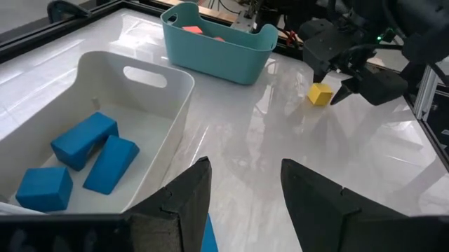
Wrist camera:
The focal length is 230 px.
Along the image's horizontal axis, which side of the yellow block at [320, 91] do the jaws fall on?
Left
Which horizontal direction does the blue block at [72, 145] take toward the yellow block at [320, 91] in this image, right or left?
Right
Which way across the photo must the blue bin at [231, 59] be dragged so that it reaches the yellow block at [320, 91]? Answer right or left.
Right
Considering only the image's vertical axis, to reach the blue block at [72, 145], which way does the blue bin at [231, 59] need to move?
Down
